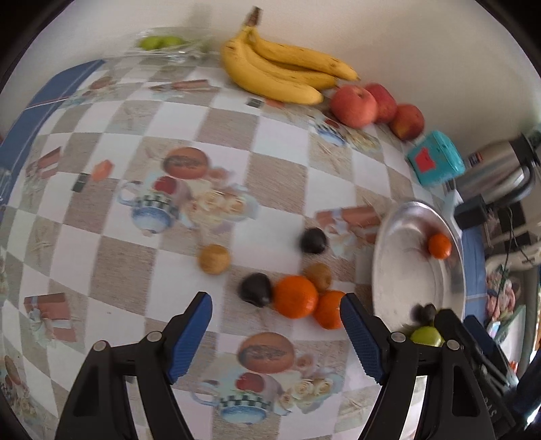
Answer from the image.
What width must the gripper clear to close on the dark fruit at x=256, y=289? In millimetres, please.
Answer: 28 mm wide.
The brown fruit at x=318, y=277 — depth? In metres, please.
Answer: Depth: 0.175 m.
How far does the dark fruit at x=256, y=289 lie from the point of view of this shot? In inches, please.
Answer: I'd estimate 6.3 in.
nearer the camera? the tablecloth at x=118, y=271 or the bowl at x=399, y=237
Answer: The tablecloth is closest.
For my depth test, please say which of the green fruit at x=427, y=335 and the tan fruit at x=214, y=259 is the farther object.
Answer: The green fruit is farther.
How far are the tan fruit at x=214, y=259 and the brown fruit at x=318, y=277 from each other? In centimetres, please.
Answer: About 8.8 cm apart.
